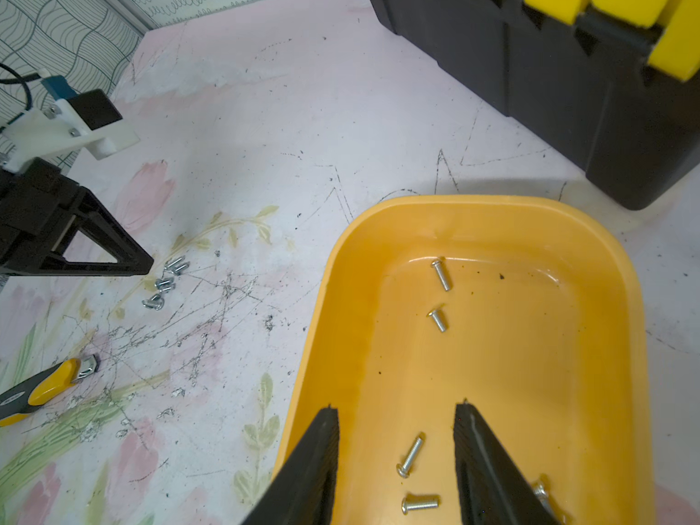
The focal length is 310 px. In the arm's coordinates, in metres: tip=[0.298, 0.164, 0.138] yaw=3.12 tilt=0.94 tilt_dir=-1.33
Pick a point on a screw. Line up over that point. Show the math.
Screw: pixel (404, 465)
Where the gripper would land: (456, 411)
Error right in the picture ~ -0.034 m
Error up in the picture ~ -0.030 m
Picture right, in the arm's axes = (cos(yaw), sin(yaw)) = (cos(3.12), sin(3.12)) = (-1.000, 0.022)
Picture up, in the arm's axes = (-sin(yaw), cos(yaw)) = (-0.022, -1.000)
Move = error right * picture right + error up * picture up = -0.034 * (-1.000, 0.022) + (-0.030) * (-0.022, -1.000) = (0.035, 0.029) m
Target = tip + move = (0.298, 0.164) + (0.035, 0.029) = (0.333, 0.193) m
Distance to move = sqrt(0.035**2 + 0.029**2) = 0.045 m
Lined up already (within 0.02 m)? 0.045 >= 0.02, so no
